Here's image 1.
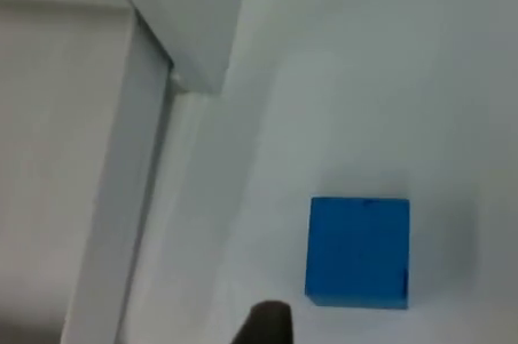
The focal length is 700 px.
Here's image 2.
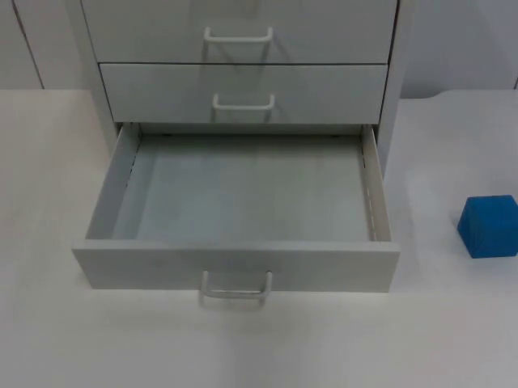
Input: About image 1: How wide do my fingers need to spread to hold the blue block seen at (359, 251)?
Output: Best guess: 2.0in.
